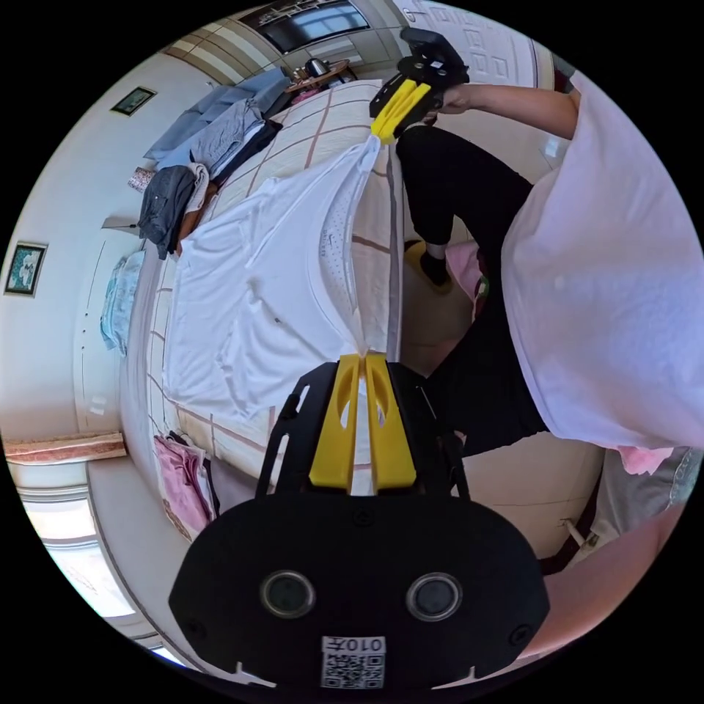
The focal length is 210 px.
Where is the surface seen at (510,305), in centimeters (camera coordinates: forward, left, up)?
(26.3, -24.6, 8.6)

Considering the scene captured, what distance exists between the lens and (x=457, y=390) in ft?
1.221

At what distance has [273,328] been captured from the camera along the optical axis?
14.41 inches

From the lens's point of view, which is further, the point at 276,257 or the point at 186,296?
the point at 186,296

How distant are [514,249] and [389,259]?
23.4 centimetres

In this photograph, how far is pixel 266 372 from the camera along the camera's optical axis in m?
0.370

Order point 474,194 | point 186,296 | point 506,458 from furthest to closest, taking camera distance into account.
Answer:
point 506,458 → point 186,296 → point 474,194

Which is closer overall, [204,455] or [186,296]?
[204,455]

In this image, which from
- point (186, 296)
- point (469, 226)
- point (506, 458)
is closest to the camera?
point (469, 226)

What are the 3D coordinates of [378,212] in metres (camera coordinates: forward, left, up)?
(0.365, -0.049, 0.308)

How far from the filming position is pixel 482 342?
0.358 m

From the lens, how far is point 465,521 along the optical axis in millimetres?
42

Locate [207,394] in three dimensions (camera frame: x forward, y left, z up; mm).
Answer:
(461, 390, -90)

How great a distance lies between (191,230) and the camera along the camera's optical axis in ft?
1.838

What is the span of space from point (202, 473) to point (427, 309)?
40.91 inches

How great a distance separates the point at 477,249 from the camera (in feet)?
1.545

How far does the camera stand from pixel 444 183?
0.364 meters

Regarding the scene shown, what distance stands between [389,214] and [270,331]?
34.8cm

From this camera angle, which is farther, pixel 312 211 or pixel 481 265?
pixel 481 265

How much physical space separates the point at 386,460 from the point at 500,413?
36.3 cm

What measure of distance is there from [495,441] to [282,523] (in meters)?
0.430

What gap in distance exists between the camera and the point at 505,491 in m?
0.739

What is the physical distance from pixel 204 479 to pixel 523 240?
0.849 metres
